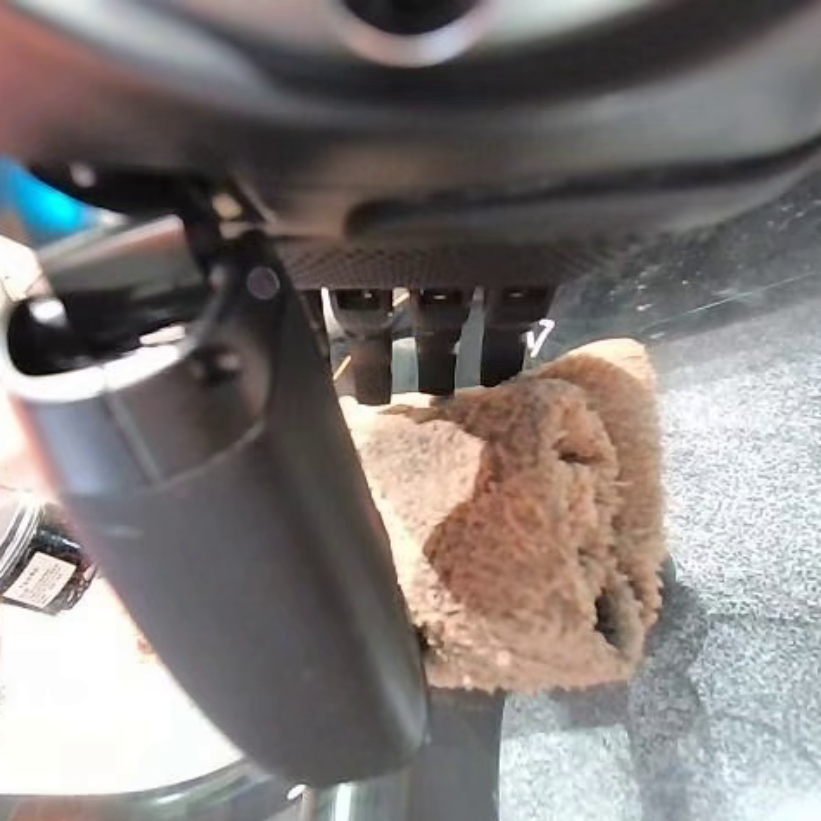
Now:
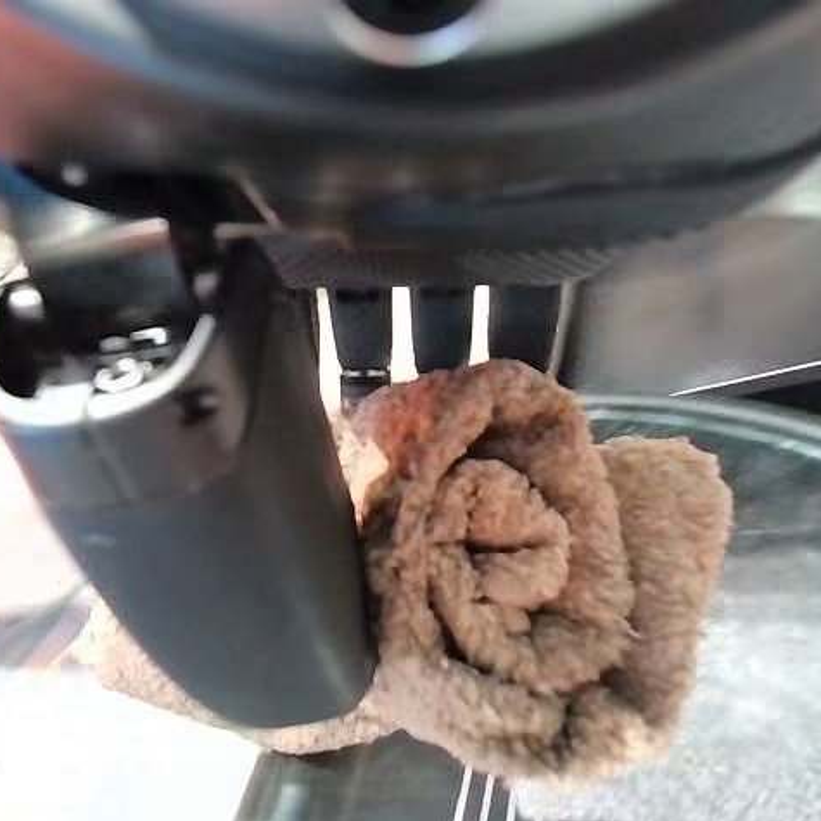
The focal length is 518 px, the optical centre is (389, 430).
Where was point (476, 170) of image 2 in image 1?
on the gripper
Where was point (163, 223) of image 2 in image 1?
moved
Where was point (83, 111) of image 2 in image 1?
on the gripper
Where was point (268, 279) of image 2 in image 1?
on the gripper
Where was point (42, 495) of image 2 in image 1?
on the gripper
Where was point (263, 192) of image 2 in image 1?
on the gripper
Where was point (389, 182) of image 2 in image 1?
on the gripper
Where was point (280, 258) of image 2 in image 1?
on the gripper
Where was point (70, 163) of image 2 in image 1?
on the gripper
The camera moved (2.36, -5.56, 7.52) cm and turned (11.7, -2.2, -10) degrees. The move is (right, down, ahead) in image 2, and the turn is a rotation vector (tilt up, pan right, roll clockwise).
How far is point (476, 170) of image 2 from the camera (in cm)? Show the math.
In image 1: it moves with the camera, so can't triangulate
Estimated depth ≈ 5.1 cm
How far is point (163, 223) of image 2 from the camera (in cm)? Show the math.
In image 1: it moved, so can't triangulate
Estimated depth ≈ 5.2 cm
